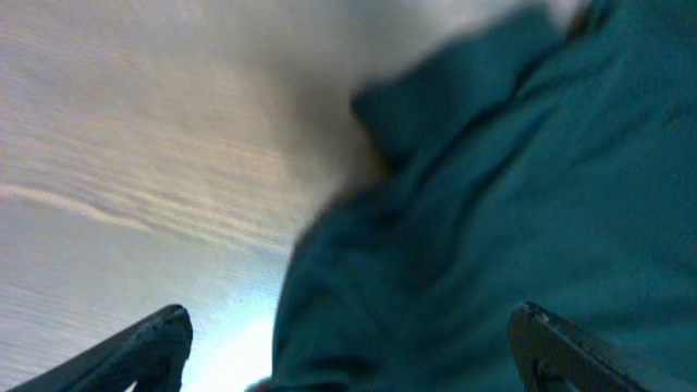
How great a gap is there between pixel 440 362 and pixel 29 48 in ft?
1.347

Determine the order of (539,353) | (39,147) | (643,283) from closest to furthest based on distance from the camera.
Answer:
(539,353) < (39,147) < (643,283)

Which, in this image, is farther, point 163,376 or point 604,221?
point 604,221

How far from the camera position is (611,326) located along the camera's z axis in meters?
0.296

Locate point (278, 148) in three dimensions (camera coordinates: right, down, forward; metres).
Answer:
(-0.059, -0.039, 0.287)

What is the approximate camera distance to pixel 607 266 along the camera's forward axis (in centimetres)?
30.1

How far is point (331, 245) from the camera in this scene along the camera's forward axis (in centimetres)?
28.3

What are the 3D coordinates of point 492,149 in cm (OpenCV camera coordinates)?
(12.0, -3.9, 29.9)

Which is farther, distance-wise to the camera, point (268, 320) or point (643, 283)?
point (643, 283)

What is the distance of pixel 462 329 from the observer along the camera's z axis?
0.937 feet

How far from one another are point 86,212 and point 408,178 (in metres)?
0.254

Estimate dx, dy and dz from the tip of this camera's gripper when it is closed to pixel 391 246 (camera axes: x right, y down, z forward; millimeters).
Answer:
(34, 7, 192)

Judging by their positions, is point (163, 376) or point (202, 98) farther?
point (202, 98)

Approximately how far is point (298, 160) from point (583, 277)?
25.9cm

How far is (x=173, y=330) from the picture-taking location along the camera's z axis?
3.40 inches

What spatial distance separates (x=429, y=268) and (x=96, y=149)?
0.281 meters

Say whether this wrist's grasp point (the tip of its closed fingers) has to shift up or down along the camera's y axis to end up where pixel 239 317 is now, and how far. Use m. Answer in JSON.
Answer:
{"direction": "down", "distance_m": 0.060}

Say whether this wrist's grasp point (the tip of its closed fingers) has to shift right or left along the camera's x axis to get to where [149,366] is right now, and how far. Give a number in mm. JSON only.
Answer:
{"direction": "left", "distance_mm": 43}

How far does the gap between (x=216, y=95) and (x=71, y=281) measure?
180 millimetres

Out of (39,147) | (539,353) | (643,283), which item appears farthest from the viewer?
(643,283)

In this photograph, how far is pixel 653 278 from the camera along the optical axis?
303 mm

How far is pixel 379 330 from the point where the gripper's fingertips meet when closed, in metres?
0.200

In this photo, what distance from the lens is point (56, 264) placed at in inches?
10.43

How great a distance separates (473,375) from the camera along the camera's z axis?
28.3 cm

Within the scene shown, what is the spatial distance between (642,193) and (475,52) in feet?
0.632

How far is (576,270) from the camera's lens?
0.978 ft

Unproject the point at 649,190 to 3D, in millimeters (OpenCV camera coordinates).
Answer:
(265, -6, 310)
